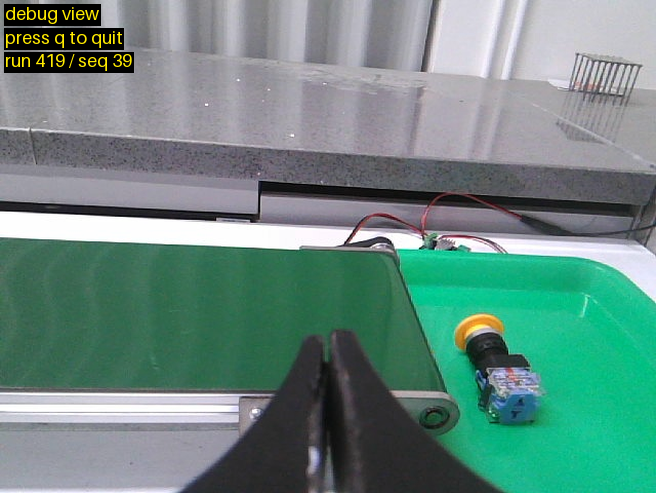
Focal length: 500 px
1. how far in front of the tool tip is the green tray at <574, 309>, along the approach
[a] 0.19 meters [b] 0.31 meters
b
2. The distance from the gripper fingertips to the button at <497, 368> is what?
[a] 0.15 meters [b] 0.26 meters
b
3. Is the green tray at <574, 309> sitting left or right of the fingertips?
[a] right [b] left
a
